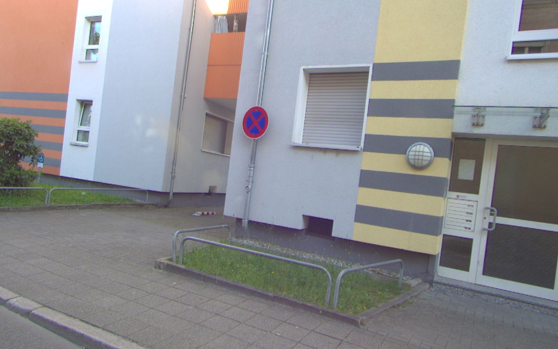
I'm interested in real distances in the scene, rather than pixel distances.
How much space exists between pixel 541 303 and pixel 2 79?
1809cm

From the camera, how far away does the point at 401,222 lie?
6.04 m

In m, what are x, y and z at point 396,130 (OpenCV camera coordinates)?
(1.83, -0.66, 6.21)

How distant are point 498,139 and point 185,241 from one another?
17.9ft

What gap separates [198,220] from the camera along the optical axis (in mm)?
10376

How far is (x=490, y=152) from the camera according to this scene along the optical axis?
599cm

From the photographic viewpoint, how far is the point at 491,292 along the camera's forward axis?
5.71m

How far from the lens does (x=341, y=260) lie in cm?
656

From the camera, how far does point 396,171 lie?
20.2 feet

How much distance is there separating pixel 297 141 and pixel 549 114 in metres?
3.66

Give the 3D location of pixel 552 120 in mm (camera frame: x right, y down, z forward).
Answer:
(3540, -678, 5264)

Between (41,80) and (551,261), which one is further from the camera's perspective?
(41,80)

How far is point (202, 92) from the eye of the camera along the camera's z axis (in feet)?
42.9

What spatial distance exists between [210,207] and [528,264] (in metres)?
10.5

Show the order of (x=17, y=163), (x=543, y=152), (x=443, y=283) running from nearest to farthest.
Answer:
(x=443, y=283), (x=543, y=152), (x=17, y=163)

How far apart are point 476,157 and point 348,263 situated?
2494 millimetres

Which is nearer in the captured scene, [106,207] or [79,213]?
[79,213]

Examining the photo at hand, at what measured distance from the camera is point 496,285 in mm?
5835

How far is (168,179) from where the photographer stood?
11.8 meters

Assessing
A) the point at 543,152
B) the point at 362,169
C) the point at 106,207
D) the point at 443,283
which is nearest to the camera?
the point at 443,283

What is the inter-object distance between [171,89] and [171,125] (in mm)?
1046

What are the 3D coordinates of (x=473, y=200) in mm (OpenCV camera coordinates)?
(2941, 380, 6034)

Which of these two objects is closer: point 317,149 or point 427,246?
point 427,246
